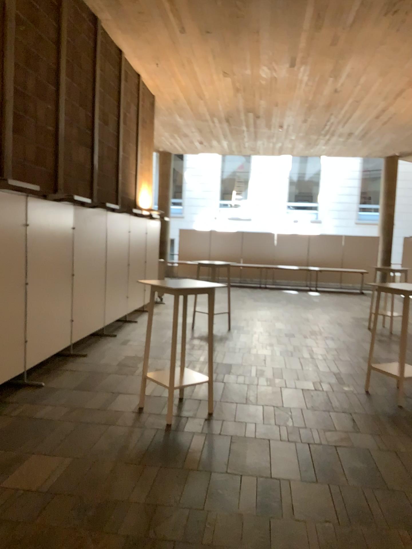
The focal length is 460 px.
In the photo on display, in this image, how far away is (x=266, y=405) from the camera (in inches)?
175

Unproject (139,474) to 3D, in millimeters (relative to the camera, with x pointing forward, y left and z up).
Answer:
(3053, 435, -1360)

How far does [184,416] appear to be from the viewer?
4.06 metres

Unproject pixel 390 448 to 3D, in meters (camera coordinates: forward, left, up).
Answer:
(3.70, -1.49, -1.44)

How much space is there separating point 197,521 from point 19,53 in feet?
14.9

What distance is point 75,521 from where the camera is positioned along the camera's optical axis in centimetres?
253

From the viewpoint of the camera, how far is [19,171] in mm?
4746

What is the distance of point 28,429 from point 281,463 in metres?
1.97

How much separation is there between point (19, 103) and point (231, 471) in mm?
4013

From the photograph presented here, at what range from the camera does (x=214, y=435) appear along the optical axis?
3.73 metres

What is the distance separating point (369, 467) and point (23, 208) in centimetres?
384

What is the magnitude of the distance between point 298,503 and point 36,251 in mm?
3488

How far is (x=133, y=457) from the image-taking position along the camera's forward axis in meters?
3.28

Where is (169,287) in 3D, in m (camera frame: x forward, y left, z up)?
(4.02, 0.31, -0.16)

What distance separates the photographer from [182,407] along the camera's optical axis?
4223 mm

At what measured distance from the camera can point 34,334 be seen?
4871 millimetres

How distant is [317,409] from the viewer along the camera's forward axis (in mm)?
4402
